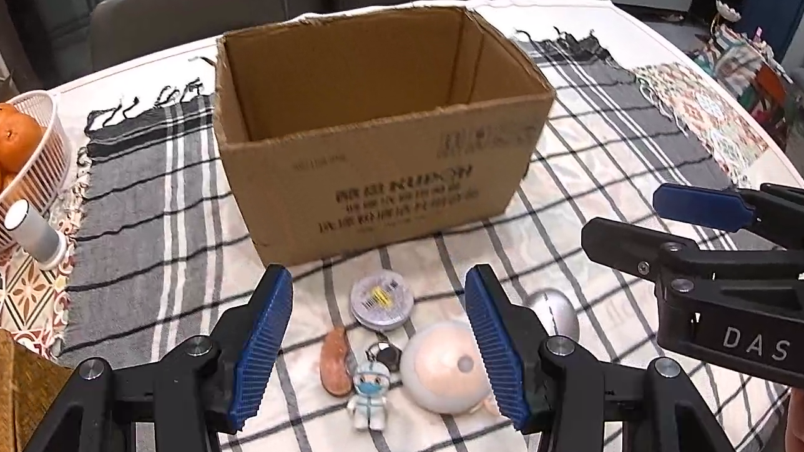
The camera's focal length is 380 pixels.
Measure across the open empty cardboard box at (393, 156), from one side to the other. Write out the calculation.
Physical size ≈ 20.7 cm
Opposite edges: (362, 10), (411, 239)
Size in the image = √((411 - 362)² + (239 - 10)²) = 234 px
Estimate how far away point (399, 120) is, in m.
0.221
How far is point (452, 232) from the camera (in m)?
0.348
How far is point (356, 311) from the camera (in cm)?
27.7
